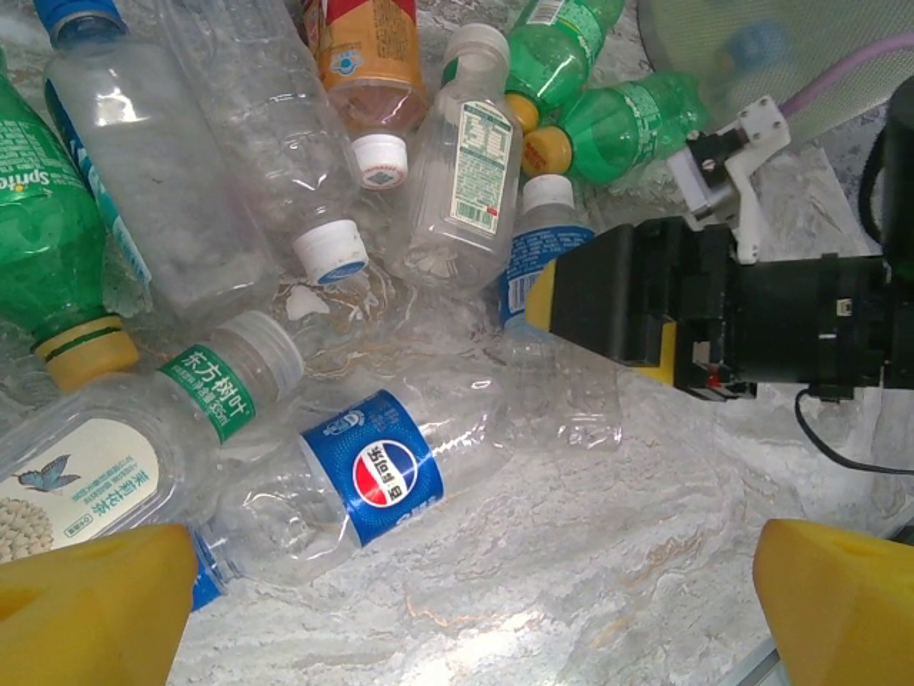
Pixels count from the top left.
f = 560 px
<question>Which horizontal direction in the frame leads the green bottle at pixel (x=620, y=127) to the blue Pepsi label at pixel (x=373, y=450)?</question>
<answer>left</answer>
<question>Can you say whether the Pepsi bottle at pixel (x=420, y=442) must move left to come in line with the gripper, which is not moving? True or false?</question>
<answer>False.</answer>
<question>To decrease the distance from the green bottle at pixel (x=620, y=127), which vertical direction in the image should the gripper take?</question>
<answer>up</answer>
